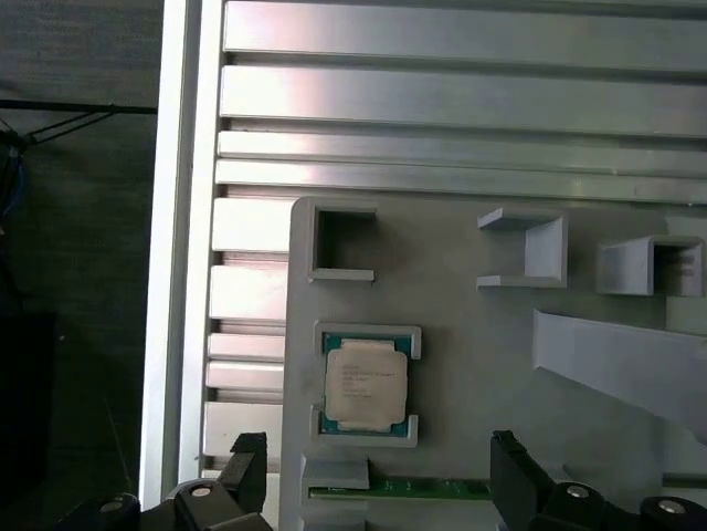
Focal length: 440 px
Camera distance of the spot at (513, 127)?
259 mm.
So how far away from us is the spot at (583, 393) in this picture?
248 mm.
I need the depth offset of the spot at (115, 472) relative to the spot at (308, 247), please.
868 mm.
Give me the depth of the spot at (61, 106).
925 mm.
